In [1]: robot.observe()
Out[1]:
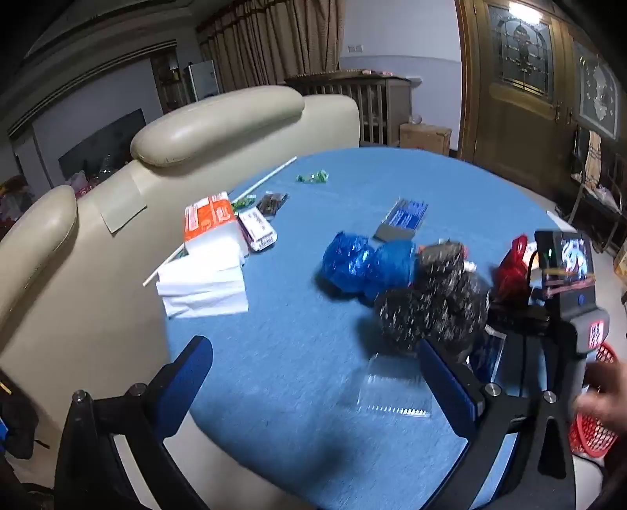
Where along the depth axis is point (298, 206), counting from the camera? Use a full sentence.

The distance from the camera to point (298, 206) is 0.467 m.

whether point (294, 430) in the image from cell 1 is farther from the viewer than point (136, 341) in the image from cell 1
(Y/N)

N

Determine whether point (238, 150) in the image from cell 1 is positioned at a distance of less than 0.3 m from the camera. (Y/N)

N

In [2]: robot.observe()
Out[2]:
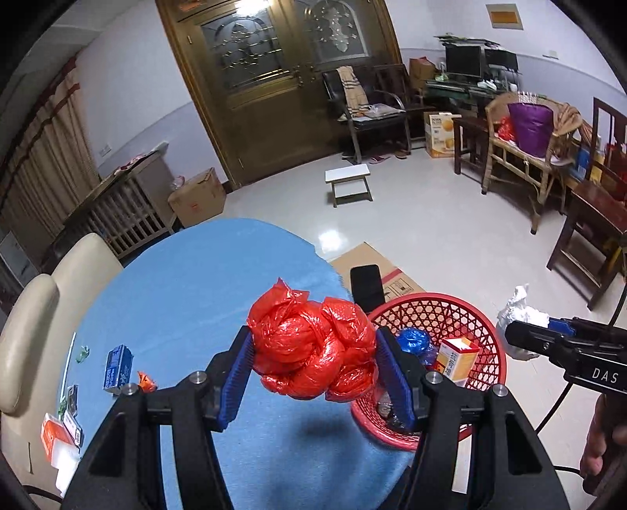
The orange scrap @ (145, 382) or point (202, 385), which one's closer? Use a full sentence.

Of the two, point (202, 385) and the orange scrap @ (145, 382), the one nearest the camera is point (202, 385).

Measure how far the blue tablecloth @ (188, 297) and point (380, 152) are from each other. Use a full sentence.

The vector from the blue tablecloth @ (188, 297) to point (380, 152) has a length of 2.346 m.

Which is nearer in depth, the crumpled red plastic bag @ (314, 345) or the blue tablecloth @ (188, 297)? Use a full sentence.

Of the crumpled red plastic bag @ (314, 345) and the blue tablecloth @ (188, 297), the lower depth value goes to the crumpled red plastic bag.

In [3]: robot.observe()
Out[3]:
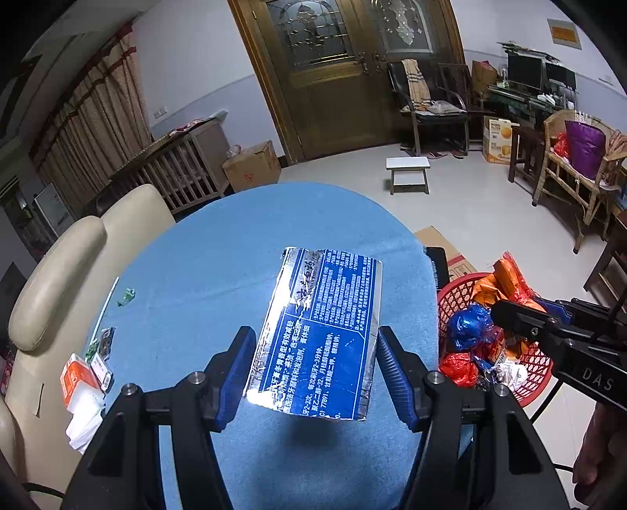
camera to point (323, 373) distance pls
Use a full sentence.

The estimated depth of point (323, 373) from the camera is 0.097 m.

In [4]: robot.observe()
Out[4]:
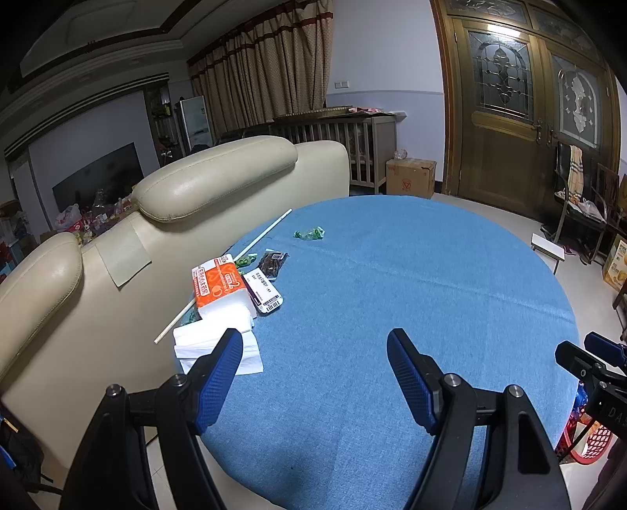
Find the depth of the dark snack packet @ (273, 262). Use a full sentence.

The dark snack packet @ (273, 262) lies at roughly 0.507 m from the camera.

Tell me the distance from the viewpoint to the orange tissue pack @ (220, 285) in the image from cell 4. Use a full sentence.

Measured from the camera, the orange tissue pack @ (220, 285) in the image from cell 4 is 0.360 m away.

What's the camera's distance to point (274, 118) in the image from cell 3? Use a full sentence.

Along the camera's viewing axis, point (274, 118) in the image from cell 3 is 2.080 m out.

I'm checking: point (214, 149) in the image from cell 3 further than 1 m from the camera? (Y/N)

Y

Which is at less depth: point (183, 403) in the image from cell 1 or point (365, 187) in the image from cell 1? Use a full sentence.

Looking at point (183, 403) in the image from cell 1 and point (365, 187) in the image from cell 1, the camera sits closer to point (183, 403) in the image from cell 1.

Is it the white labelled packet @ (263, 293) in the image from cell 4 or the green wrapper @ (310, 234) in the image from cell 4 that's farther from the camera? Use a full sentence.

Between the white labelled packet @ (263, 293) in the image from cell 4 and the green wrapper @ (310, 234) in the image from cell 4, the more distant from the lens is the green wrapper.

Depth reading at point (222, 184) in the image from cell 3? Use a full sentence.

The photo places point (222, 184) in the image from cell 3 at a depth of 2.014 m.

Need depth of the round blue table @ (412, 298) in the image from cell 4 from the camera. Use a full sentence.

Along the camera's viewing axis, the round blue table @ (412, 298) in the image from cell 4 is 0.391 m out.

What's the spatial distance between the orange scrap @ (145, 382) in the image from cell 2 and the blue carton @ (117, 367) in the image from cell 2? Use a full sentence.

From the orange scrap @ (145, 382) in the image from cell 2 to the blue carton @ (117, 367) in the image from cell 2 it is 0.093 m.

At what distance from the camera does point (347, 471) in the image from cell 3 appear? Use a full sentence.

The range from the camera to point (347, 471) in the image from cell 3 is 0.176 m.

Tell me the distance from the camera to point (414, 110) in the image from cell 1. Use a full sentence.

Point (414, 110) in the image from cell 1 lies at roughly 1.945 m from the camera.

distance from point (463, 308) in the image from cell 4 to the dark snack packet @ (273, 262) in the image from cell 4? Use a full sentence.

Point (463, 308) in the image from cell 4 and the dark snack packet @ (273, 262) in the image from cell 4 are 0.384 m apart.

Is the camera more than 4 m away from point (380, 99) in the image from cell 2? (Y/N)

N

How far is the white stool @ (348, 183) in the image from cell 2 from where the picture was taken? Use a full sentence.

The photo places the white stool @ (348, 183) in the image from cell 2 at a depth of 1.531 m.

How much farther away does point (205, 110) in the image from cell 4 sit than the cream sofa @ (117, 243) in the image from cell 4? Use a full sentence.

Seen from the camera, point (205, 110) in the image from cell 4 lies further off than the cream sofa @ (117, 243) in the image from cell 4 by about 2.803 m.

